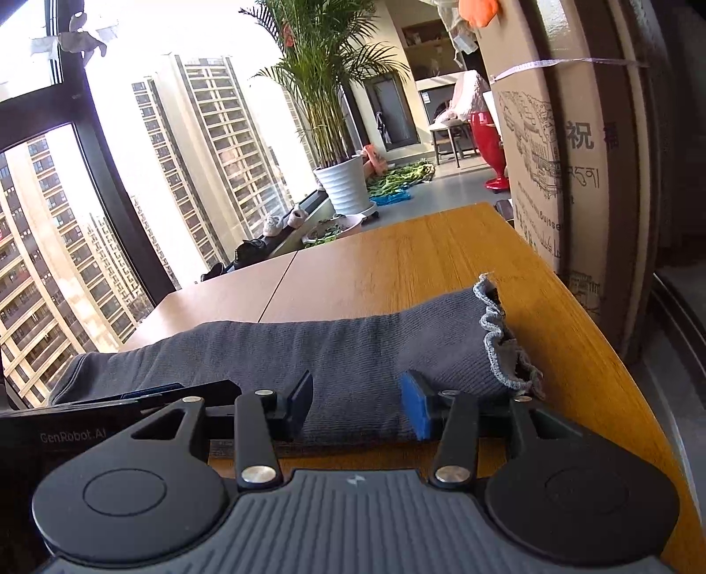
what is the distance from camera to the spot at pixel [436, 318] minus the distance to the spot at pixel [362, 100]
-309.8 cm, approximately.
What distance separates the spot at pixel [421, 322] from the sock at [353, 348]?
Roughly 4.3 cm.
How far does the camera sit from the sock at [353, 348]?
The sock at [353, 348] sits about 19.5 cm away.
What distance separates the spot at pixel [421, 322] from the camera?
Estimated at 18.6 cm.
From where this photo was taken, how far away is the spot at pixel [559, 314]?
Depth: 18.4 cm.
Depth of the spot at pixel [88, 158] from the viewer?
That's 72.5 cm.
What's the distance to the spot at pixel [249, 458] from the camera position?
It's 6.2 cm away.
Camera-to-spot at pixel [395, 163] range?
The depth is 339.7 cm.
